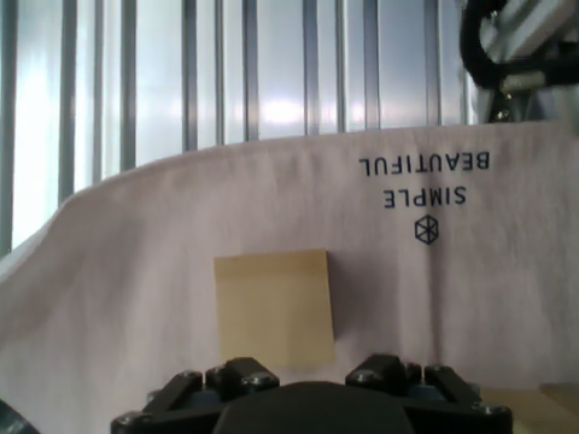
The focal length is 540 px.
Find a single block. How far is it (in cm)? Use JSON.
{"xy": [274, 308], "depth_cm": 28.3}
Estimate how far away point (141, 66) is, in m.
0.35
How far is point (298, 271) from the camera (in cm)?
28.3
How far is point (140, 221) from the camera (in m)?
0.34
